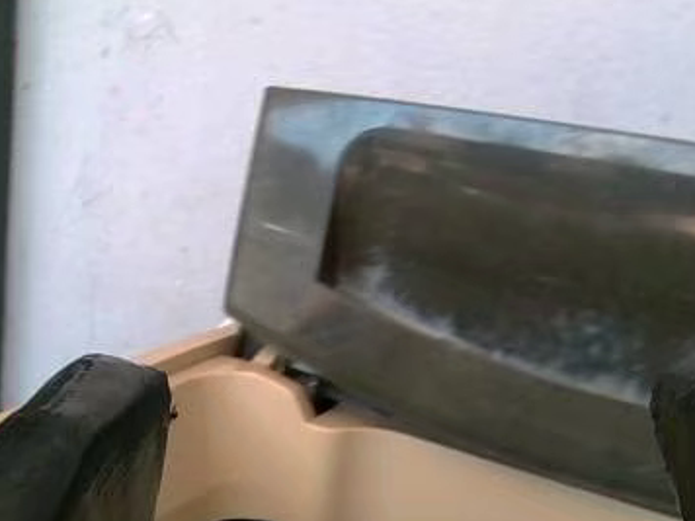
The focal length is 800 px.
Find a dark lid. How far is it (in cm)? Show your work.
Pixel: (490, 276)
Edge pixels: (590, 487), (642, 137)
Size in pixels = √((642 - 590)² + (487 - 137)²) = 354 px
True size ≈ 16.0 cm
Depth = focal length · true size / size in pixels = 800 · 16.0 / 354 = 36.2 cm
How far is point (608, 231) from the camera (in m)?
0.362
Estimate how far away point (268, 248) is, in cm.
42.7
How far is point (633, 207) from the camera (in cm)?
35.8
